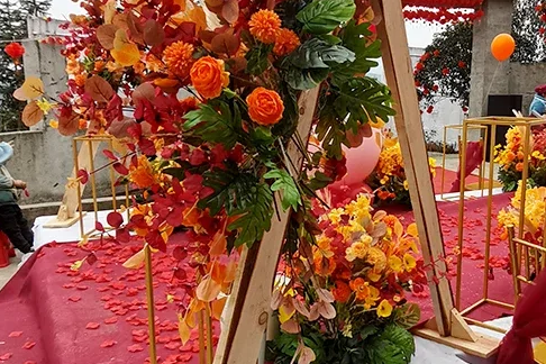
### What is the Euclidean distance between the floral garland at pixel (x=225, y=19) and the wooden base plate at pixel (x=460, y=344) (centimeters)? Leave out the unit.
127

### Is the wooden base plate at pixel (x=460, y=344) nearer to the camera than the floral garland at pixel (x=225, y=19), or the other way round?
floral garland

